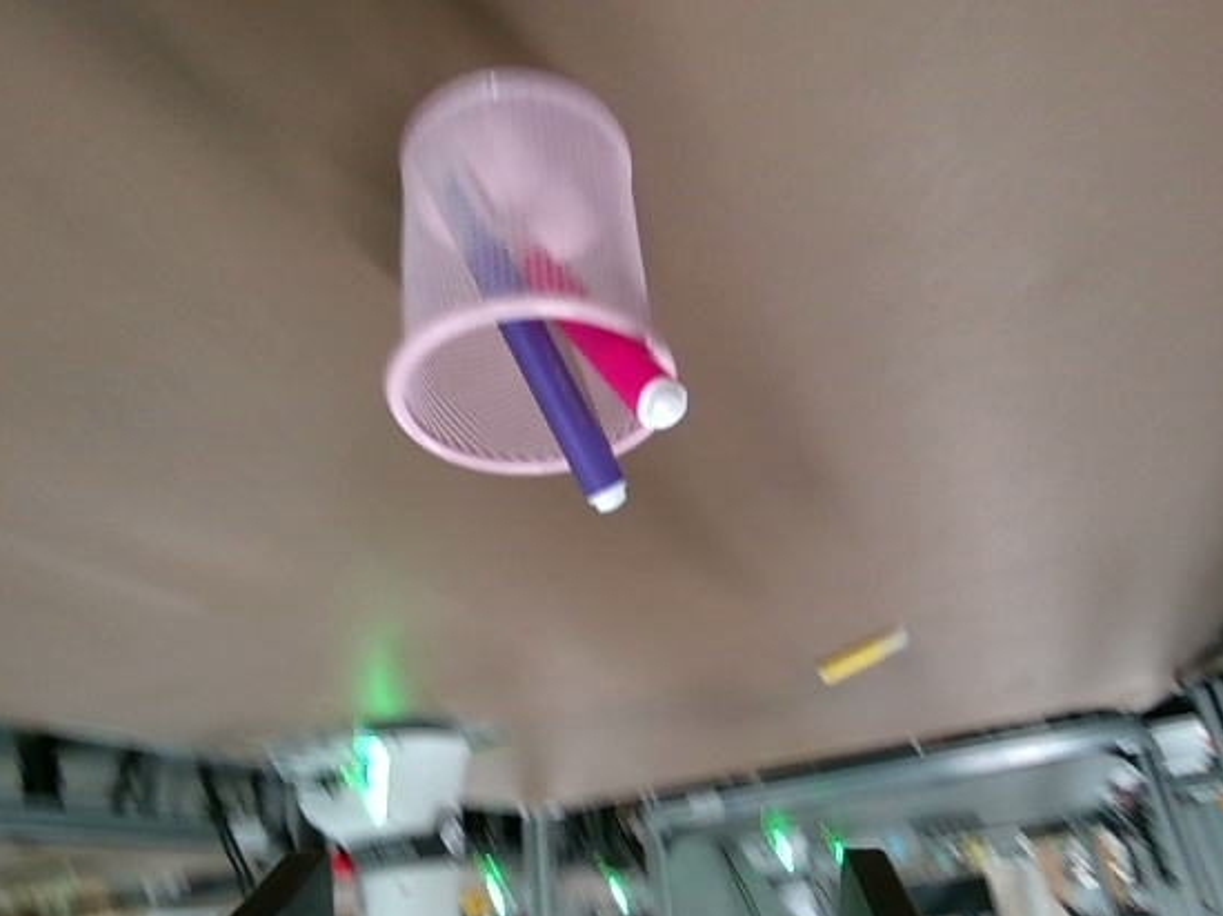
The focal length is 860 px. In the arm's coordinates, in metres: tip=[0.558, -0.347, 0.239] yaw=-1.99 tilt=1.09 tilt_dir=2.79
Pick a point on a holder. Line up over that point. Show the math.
Holder: pixel (514, 292)
Where the gripper would land: (502, 22)
Gap right in the image: about -0.005 m
Gap up in the image: about -0.011 m
Image right, in the arm's axes = (cos(yaw), sin(yaw)) = (cos(-1.99), sin(-1.99)) = (-0.407, -0.913)
Image up, in the arm's axes = (-sin(yaw), cos(yaw)) = (0.913, -0.407)
Move = gap right * image right + gap up * image up = -0.005 * (-0.407, -0.913) + (-0.011) * (0.913, -0.407) = (-0.008, 0.009) m
New position = tip + move = (0.558, -0.347) + (-0.008, 0.009) = (0.550, -0.338) m
Distance to move = sqrt((-0.008)^2 + 0.009^2) = 0.012 m
Lined up to begin with (within 0.02 m)? 0.012 < 0.02, so yes
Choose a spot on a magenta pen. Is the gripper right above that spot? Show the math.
Magenta pen: pixel (612, 365)
Where the gripper would land: (502, 22)
Gap right in the image: about 0.020 m
Gap up in the image: about -0.037 m
Image right, in the arm's axes = (cos(yaw), sin(yaw)) = (cos(-1.99), sin(-1.99)) = (-0.407, -0.913)
Image up, in the arm's axes = (-sin(yaw), cos(yaw)) = (0.913, -0.407)
Move = gap right * image right + gap up * image up = 0.020 * (-0.407, -0.913) + (-0.037) * (0.913, -0.407) = (-0.042, -0.003) m
New position = tip + move = (0.558, -0.347) + (-0.042, -0.003) = (0.516, -0.350) m
Distance to move = sqrt((-0.042)^2 + (-0.003)^2) = 0.042 m
Lined up (within 0.02 m)? 0.042 >= 0.02, so no
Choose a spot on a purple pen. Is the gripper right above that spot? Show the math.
Purple pen: pixel (537, 365)
Where the gripper would land: (502, 22)
Gap right in the image: about -0.002 m
Gap up in the image: about -0.042 m
Image right, in the arm's axes = (cos(yaw), sin(yaw)) = (cos(-1.99), sin(-1.99)) = (-0.407, -0.913)
Image up, in the arm's axes = (-sin(yaw), cos(yaw)) = (0.913, -0.407)
Move = gap right * image right + gap up * image up = -0.002 * (-0.407, -0.913) + (-0.042) * (0.913, -0.407) = (-0.038, 0.019) m
New position = tip + move = (0.558, -0.347) + (-0.038, 0.019) = (0.520, -0.328) m
Distance to move = sqrt((-0.038)^2 + 0.019^2) = 0.042 m
Lined up (within 0.02 m)? 0.042 >= 0.02, so no
